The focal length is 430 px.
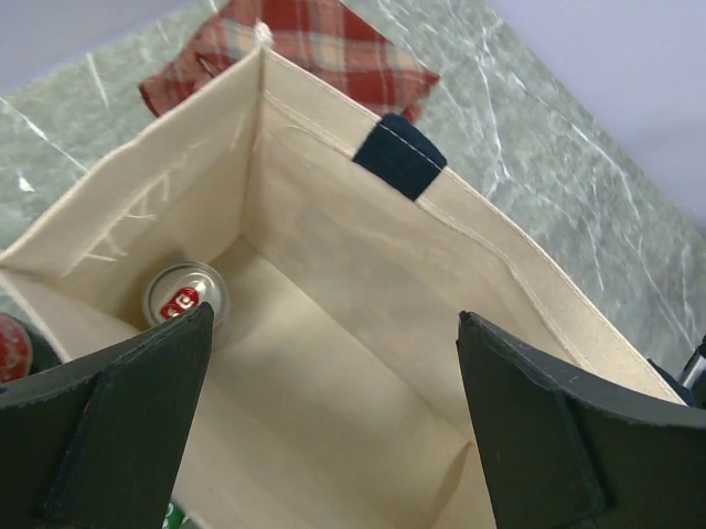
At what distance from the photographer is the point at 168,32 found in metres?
0.466

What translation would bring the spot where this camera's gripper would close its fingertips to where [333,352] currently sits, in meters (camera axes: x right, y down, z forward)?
(-0.011, 0.065, 0.269)

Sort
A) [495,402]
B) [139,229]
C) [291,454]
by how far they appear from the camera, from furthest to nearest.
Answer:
[291,454] > [139,229] > [495,402]

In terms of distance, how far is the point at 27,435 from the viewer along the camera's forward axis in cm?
6.5

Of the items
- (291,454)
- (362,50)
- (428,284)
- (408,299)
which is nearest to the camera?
(428,284)

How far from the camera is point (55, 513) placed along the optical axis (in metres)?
0.075

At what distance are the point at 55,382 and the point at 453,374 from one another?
30.9 cm

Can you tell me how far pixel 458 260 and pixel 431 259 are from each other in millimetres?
20

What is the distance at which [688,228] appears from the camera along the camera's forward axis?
58.6cm

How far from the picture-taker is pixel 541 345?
0.777 ft

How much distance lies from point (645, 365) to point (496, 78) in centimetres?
47.3

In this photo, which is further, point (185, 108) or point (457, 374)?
point (457, 374)

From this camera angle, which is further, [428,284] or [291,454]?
[291,454]

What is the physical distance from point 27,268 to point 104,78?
372 mm

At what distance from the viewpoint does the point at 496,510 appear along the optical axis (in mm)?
107

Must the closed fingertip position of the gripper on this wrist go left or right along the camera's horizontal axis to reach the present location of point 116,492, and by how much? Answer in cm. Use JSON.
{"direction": "left", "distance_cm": 4.4}

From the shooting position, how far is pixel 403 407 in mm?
421

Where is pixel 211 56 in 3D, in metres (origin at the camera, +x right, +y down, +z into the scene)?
(-0.140, -0.210, 0.426)

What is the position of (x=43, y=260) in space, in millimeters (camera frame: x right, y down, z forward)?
(-111, -2, 154)

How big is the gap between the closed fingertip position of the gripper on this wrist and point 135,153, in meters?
0.102

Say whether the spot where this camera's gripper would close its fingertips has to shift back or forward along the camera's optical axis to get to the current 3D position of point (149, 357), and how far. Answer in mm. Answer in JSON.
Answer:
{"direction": "back", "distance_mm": 46}

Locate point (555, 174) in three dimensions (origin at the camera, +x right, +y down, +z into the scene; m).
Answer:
(0.262, -0.119, 0.551)

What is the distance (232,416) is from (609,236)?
1.628ft

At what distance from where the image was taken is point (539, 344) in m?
0.237

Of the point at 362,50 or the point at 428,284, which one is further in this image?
the point at 362,50

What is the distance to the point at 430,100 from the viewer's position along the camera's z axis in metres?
0.532

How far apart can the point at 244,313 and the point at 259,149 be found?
0.651ft
